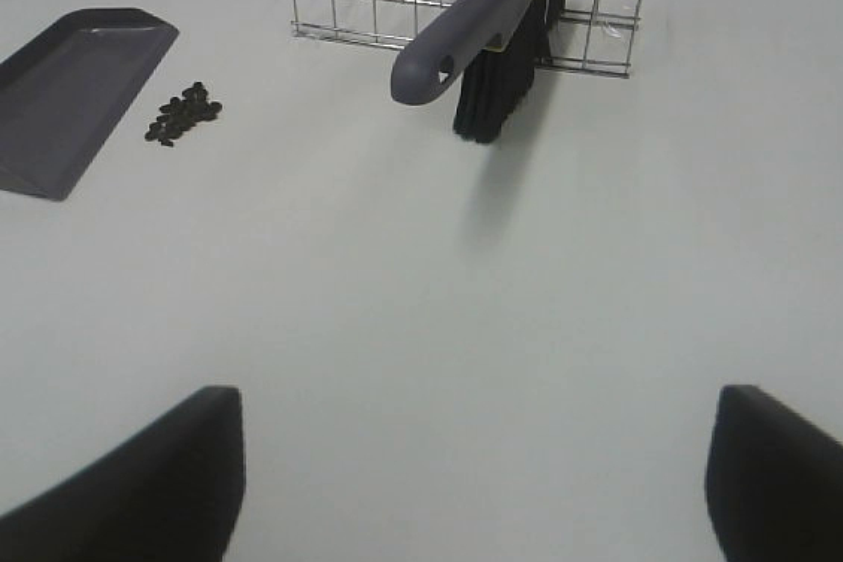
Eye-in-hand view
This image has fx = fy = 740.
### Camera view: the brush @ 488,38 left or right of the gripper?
right

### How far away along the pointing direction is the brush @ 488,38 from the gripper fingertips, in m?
0.392

